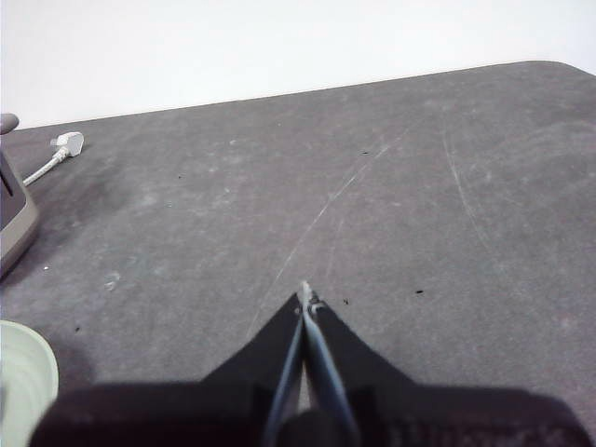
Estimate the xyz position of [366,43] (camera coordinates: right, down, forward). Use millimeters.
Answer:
(103, -303, 713)

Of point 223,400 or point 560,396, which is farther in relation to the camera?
point 560,396

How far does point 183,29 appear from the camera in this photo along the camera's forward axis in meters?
0.697

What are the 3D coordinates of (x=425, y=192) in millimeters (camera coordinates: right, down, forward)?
(118, -29, 414)

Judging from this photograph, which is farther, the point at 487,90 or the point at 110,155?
the point at 487,90

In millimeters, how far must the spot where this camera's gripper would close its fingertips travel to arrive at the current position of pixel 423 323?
168

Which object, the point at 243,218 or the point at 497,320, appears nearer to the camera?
the point at 497,320

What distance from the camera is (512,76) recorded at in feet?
2.240

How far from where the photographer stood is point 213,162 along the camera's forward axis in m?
0.534

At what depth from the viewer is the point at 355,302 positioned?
30.1 cm

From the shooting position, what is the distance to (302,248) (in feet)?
1.181

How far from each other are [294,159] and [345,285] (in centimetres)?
23.7

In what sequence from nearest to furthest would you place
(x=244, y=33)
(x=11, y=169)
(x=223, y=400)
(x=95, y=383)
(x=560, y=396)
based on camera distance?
(x=223, y=400), (x=560, y=396), (x=95, y=383), (x=11, y=169), (x=244, y=33)

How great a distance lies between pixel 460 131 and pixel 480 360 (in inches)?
13.78

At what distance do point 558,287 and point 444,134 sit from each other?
0.915 ft

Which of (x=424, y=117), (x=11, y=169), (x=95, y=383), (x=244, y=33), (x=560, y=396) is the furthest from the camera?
(x=244, y=33)

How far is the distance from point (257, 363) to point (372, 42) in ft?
2.364

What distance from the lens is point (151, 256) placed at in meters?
0.376

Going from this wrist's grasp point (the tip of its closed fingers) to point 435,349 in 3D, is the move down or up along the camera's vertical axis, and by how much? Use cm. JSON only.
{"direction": "down", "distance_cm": 5.3}

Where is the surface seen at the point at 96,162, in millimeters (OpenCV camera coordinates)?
(-288, -82, 581)

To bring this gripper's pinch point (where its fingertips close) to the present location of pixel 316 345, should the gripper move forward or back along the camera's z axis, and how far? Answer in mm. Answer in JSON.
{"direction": "back", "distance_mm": 32}

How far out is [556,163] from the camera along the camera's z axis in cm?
43.1

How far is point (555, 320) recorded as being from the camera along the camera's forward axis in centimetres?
26.7

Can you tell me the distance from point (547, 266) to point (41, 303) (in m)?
0.391

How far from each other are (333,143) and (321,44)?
10.40 inches

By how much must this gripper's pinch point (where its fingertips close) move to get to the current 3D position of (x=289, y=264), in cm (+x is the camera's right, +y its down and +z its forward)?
(-1.3, 0.9, 21.0)

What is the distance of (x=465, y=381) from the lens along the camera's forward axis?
0.239 meters
